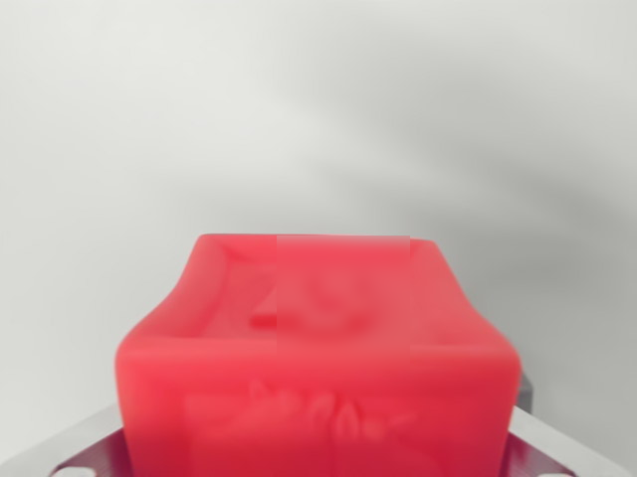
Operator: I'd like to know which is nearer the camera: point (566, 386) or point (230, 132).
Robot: point (230, 132)
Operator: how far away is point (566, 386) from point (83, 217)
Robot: approx. 27.6 cm
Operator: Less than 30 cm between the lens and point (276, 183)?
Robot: yes
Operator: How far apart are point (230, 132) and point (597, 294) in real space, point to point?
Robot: approx. 20.9 cm
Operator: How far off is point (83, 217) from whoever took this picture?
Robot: approx. 25.7 cm
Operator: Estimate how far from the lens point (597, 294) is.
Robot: approx. 27.0 cm
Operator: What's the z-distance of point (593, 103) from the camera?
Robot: approx. 24.3 cm
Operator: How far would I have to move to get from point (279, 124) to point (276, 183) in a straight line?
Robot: approx. 2.9 cm
